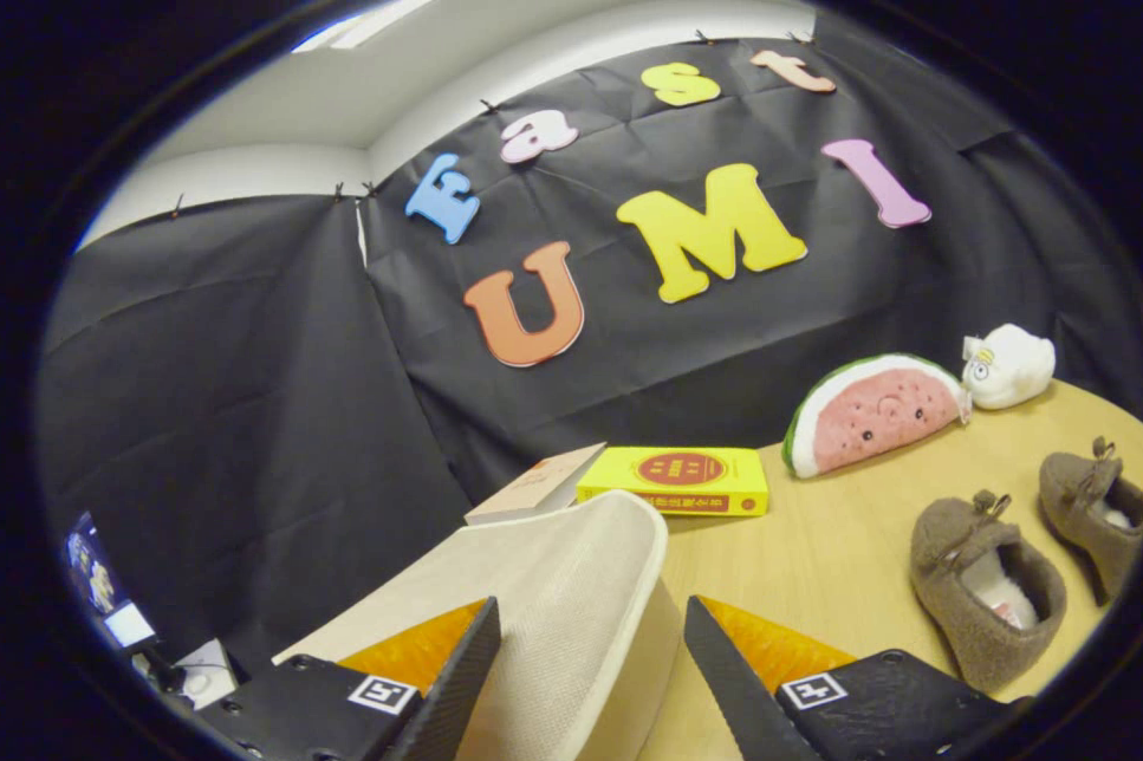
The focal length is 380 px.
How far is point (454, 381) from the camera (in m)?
1.00
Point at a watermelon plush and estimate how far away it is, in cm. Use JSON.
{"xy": [889, 397], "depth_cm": 41.9}
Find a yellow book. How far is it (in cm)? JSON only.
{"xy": [705, 482], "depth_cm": 50.2}
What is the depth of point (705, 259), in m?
0.74
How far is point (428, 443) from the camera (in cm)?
103.8
